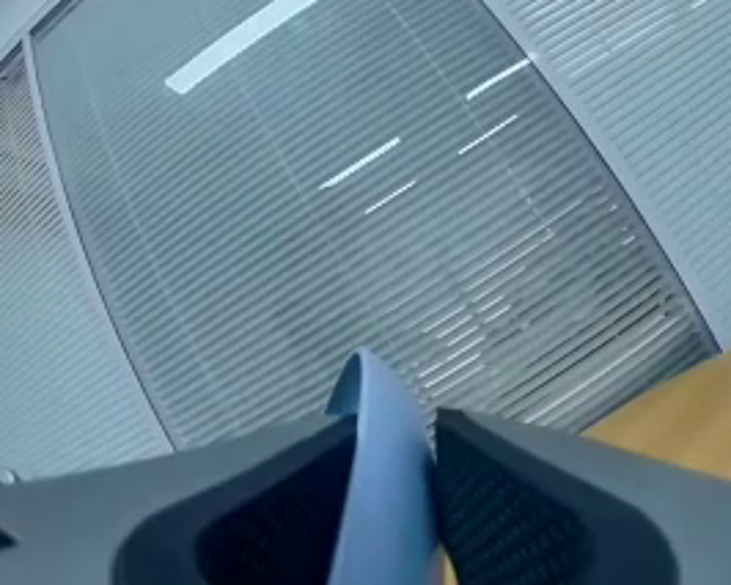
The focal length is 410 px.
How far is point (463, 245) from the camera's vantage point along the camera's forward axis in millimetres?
773

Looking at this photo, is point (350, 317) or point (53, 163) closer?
point (350, 317)

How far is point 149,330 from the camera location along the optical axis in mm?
930

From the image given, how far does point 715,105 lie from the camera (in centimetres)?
63.3

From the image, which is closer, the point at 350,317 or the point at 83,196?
the point at 350,317

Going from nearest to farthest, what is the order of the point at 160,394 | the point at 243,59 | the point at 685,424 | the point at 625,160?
the point at 685,424 < the point at 625,160 < the point at 243,59 < the point at 160,394

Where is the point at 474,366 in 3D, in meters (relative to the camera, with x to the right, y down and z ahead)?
(0.205, 0.146, 0.784)

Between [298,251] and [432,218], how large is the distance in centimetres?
28.0

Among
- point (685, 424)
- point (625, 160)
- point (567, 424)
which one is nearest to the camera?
point (685, 424)

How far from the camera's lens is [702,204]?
0.660 meters

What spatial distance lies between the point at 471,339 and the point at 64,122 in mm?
1186

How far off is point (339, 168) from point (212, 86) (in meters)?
0.379

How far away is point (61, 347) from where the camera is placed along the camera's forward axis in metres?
0.989

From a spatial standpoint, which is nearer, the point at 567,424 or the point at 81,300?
the point at 567,424

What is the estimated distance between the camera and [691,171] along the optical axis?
65.9 cm

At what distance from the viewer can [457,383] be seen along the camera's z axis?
79.2 centimetres

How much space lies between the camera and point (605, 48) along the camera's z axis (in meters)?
0.672

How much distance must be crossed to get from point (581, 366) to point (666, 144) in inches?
18.92

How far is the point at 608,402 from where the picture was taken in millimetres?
736

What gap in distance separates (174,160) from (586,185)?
89.8 cm

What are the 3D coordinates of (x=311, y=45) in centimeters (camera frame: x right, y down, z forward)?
(-12.9, -53.6, 80.7)

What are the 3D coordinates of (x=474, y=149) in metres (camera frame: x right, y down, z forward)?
(0.211, -0.277, 0.755)

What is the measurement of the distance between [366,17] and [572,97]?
1.562ft
